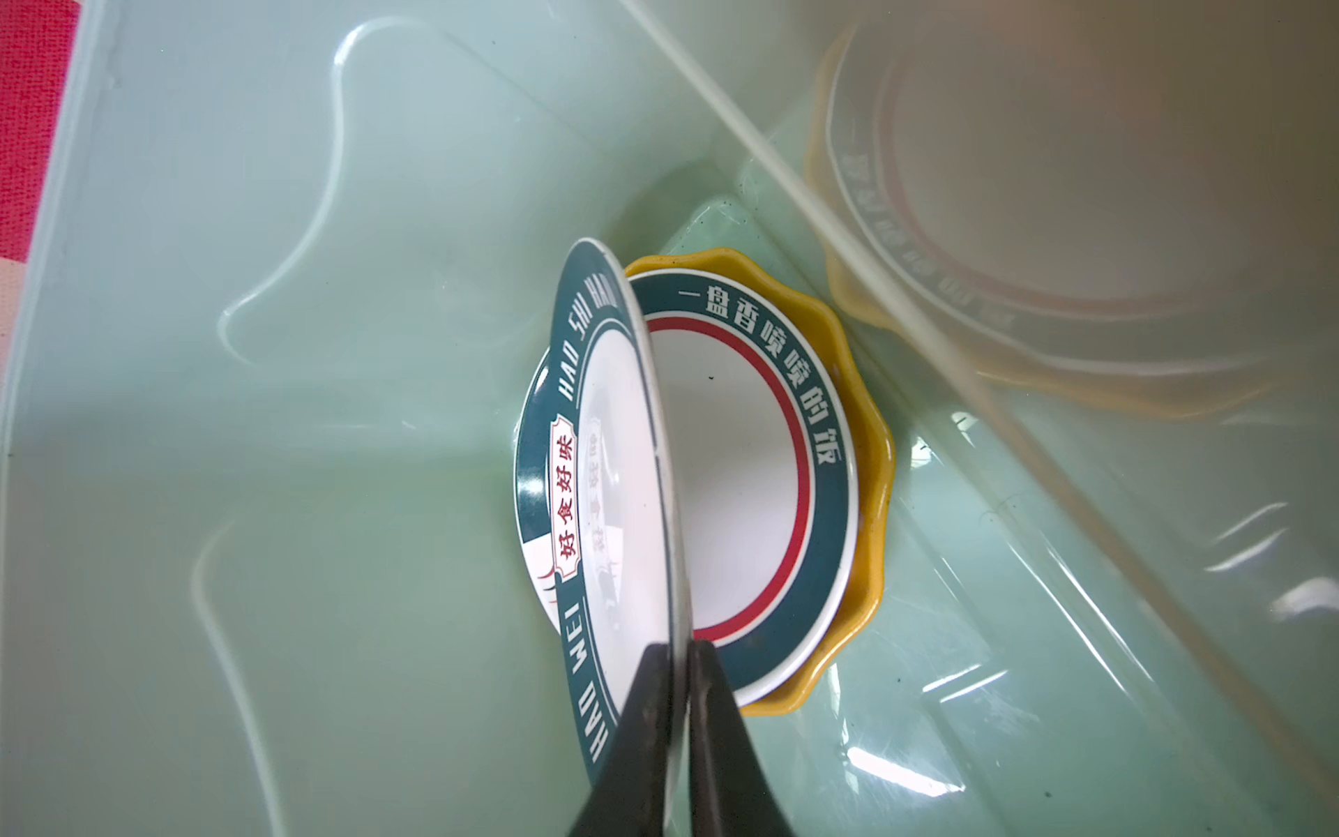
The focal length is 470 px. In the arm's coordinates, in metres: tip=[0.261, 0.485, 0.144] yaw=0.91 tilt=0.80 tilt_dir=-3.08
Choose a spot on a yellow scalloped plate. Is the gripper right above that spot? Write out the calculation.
Yellow scalloped plate: pixel (865, 508)
Spot straight below the gripper: (812, 568)
Gap right in the picture ≈ 0.018 m
Gap up in the picture ≈ 0.021 m
Picture right, in the arm's axes = (cos(yaw), sin(yaw)) = (cos(0.91), sin(0.91)) = (0.614, 0.790)
Picture up, in the arm's axes = (-sin(yaw), cos(yaw)) = (-0.790, 0.614)
Move = gap right · picture right + gap up · picture up = 0.018 · (0.614, 0.790) + 0.021 · (-0.790, 0.614) = (-0.006, 0.027) m
Target = tip + move = (0.261, 0.485) + (-0.006, 0.027) = (0.255, 0.512) m
Length of the move = √((-0.006)² + 0.027²) = 0.028 m
Lined up (within 0.02 m)? 0.028 ≥ 0.02, so no
